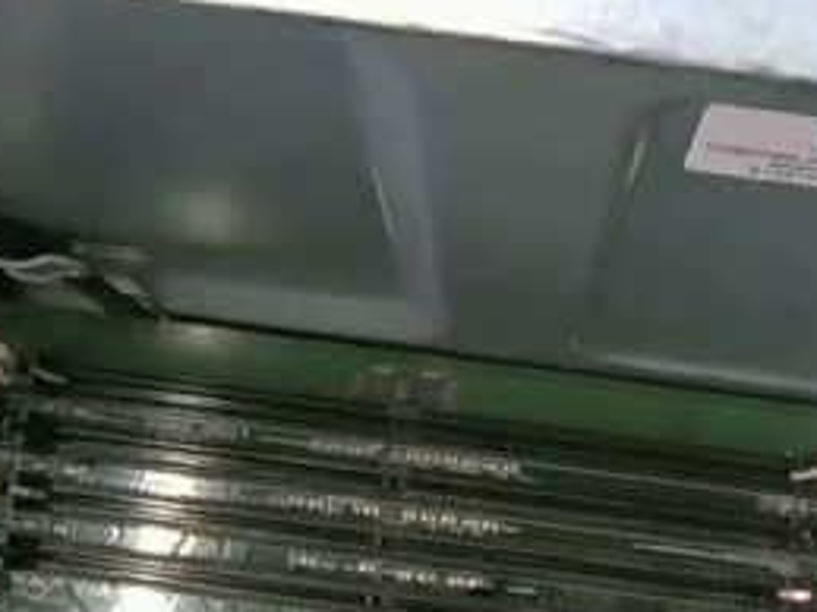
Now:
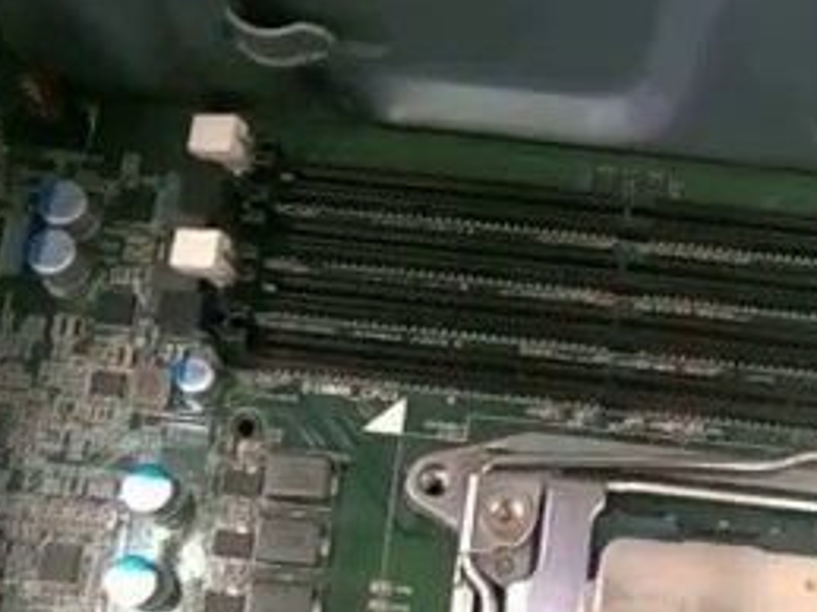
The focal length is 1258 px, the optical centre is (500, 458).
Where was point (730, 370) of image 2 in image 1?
[491, 582]
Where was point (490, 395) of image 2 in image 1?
[257, 601]
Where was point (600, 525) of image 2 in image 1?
out of view
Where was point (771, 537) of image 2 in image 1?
out of view
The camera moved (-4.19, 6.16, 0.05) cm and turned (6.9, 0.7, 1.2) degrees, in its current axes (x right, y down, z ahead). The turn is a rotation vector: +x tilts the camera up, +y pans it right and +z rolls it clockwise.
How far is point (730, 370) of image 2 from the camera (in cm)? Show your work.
Same point in image 1: (491, 582)
Lens distortion: small
With the camera's turn undone = (491, 582) rotated by (-6.9, -0.7, -1.2) degrees = (480, 738)
Shift in y = 738 - 370 = 368 px
Pixels from centre = 738 - 458 = 280 px
Depth = (focal length * move down - pixels from centre * move ahead) / shift = (1258 * 6.16 - 280 * 0.05) / 368 = (7749.28 - 14) / 368 = 7735.28 / 368 = 21.0 cm
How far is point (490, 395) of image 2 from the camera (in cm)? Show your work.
Same point in image 1: (257, 601)
Lens distortion: small
With the camera's turn undone = (257, 601) rotated by (-6.9, -0.7, -1.2) degrees = (240, 763)
Shift in y = 763 - 395 = 368 px
Pixels from centre = 763 - 458 = 305 px
Depth = (focal length * move down - pixels from centre * move ahead) / shift = (1258 * 6.16 - 305 * 0.05) / 368 = (7749.28 - 15.25) / 368 = 7734.03 / 368 = 21.0 cm
